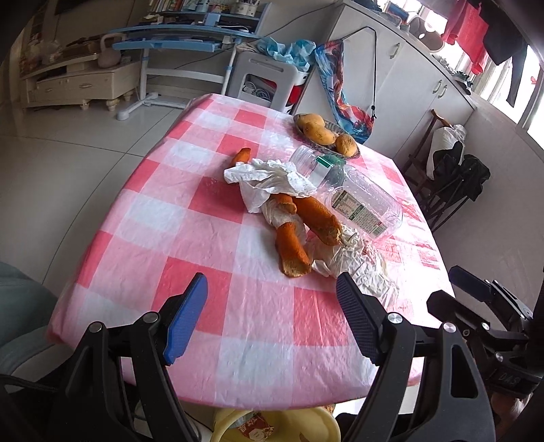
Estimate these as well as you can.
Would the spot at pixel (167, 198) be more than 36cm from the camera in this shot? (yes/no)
no
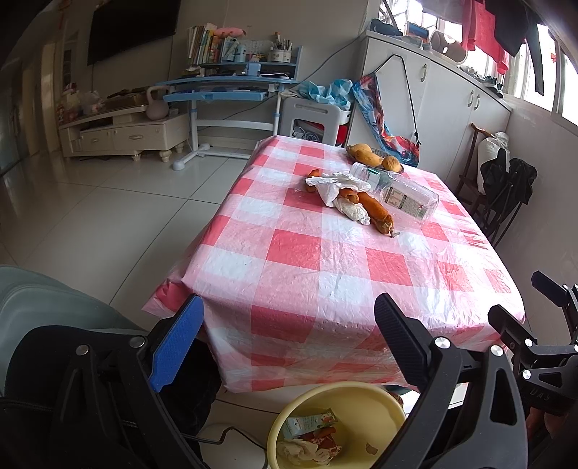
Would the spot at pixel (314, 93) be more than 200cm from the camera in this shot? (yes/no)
no
